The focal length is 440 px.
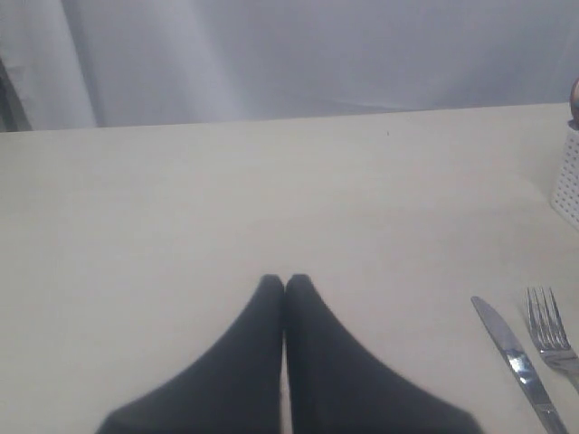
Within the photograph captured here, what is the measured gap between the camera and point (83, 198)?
0.484m

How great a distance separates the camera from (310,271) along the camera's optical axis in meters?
0.393

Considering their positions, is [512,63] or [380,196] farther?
[512,63]

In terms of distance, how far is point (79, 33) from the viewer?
0.683m

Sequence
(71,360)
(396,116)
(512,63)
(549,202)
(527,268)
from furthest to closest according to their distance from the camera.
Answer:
(512,63), (396,116), (549,202), (527,268), (71,360)

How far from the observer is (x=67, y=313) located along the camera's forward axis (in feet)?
1.156

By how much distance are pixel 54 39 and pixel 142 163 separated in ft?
0.967

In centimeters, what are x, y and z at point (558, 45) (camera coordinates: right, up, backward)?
(48.2, 27.0, -80.0)

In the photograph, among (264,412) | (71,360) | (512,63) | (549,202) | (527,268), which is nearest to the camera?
(264,412)

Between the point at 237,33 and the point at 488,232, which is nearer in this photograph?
the point at 488,232

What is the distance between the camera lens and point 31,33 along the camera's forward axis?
26.41 inches

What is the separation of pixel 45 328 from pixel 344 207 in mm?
290

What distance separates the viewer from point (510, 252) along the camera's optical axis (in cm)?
41.4

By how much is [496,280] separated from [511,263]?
0.097 feet

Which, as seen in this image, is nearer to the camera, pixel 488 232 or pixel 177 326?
pixel 177 326

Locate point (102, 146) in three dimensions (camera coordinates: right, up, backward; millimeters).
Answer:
(-241, 67, -584)

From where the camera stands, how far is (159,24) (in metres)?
0.697

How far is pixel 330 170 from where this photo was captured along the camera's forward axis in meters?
0.534

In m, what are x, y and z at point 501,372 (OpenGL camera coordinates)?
(0.148, -0.122, -0.311)

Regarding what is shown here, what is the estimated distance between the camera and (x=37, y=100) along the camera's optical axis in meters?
0.732

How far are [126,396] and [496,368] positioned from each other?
0.827ft

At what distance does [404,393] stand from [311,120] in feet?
1.990

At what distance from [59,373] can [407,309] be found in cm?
25.9
